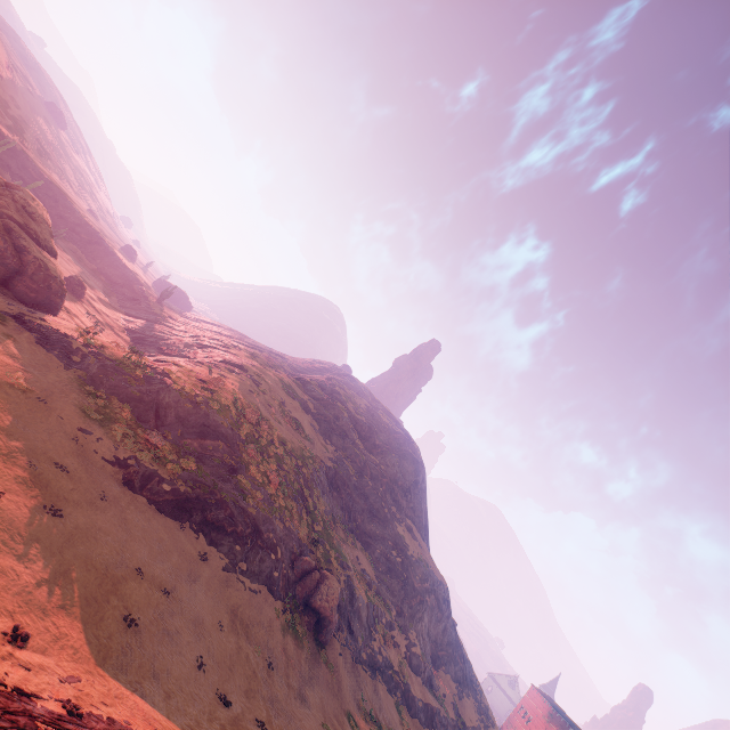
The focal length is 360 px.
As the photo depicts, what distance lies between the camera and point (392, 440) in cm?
6706

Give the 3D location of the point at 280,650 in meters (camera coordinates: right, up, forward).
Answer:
(-4.83, -16.23, 20.73)

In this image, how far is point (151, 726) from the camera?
10.0 metres

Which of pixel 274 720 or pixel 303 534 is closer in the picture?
pixel 274 720

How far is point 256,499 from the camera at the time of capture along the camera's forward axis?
2605cm

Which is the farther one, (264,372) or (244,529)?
(264,372)

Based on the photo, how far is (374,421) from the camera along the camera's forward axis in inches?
2616

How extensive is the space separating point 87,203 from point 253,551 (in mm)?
85556

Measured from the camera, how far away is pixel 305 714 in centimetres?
1819

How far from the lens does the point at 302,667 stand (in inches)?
850

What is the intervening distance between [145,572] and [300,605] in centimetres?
1320

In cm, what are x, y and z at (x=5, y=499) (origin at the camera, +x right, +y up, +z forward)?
(-1203, -448, 1220)

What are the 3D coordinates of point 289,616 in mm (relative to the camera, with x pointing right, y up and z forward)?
(-4867, -16139, 23422)

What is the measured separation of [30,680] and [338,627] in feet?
79.4

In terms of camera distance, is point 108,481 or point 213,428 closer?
point 108,481

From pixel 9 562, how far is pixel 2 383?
30.0 ft

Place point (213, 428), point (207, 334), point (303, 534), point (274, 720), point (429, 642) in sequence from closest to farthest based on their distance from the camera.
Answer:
point (274, 720) < point (213, 428) < point (303, 534) < point (429, 642) < point (207, 334)

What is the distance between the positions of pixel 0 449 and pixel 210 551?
1167cm

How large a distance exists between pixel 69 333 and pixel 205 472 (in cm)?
1219

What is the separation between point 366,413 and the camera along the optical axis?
6788 centimetres

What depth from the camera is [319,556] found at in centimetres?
3077

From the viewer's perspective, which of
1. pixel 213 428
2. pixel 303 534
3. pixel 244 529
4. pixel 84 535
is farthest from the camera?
pixel 303 534

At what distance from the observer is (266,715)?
50.3ft
